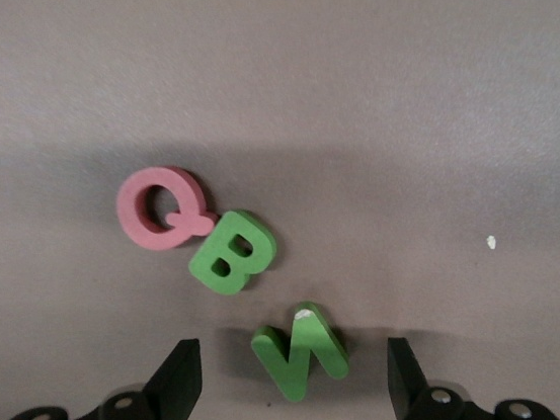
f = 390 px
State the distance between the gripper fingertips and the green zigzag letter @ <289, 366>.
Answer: About 1 cm
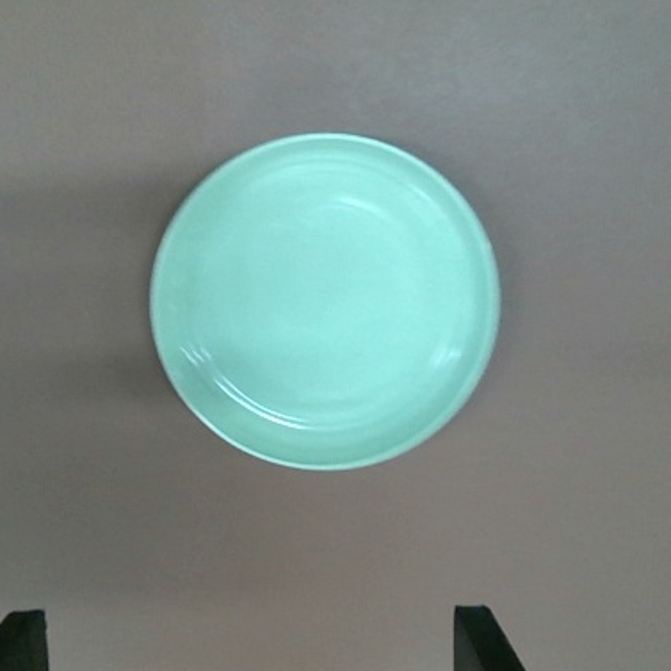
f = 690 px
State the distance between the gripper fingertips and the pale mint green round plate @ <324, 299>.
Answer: About 27 cm
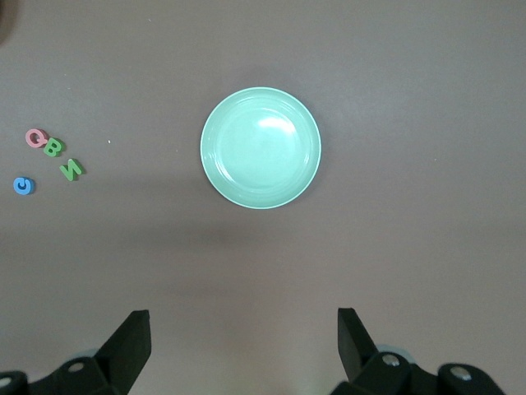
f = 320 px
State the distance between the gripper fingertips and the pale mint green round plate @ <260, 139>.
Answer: About 41 cm
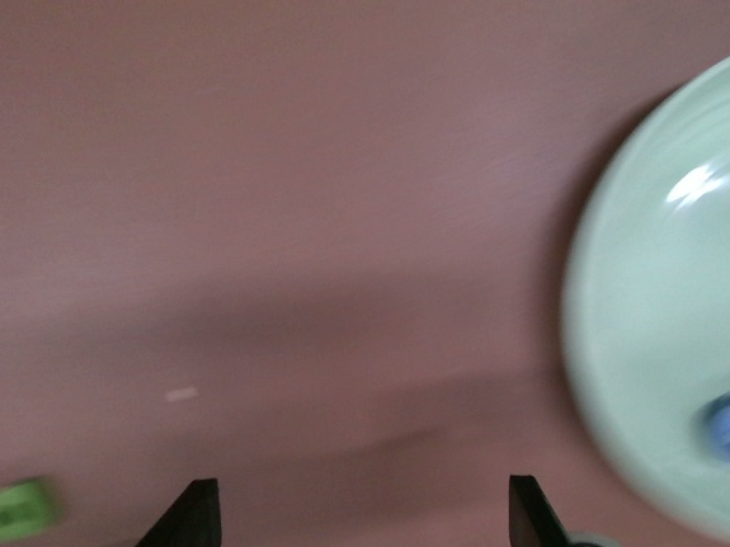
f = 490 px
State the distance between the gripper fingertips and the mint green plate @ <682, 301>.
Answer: About 15 cm
